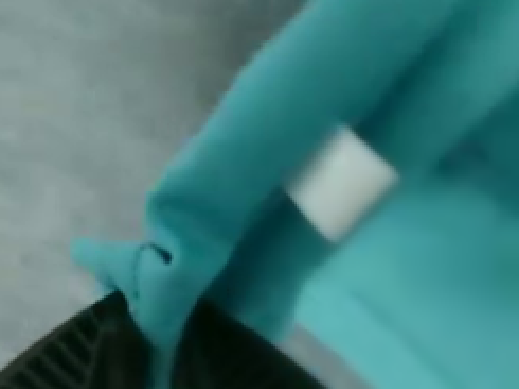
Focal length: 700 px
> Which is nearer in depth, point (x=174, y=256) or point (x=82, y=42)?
point (x=174, y=256)
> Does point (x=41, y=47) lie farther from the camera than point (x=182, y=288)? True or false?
true
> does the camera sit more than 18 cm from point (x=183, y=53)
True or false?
true
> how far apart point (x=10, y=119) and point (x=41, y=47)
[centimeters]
2.8
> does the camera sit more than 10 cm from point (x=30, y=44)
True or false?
true
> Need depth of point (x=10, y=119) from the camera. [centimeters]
24.7
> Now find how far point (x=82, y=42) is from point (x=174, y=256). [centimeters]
14.3
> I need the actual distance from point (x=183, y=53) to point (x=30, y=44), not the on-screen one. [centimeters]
6.1
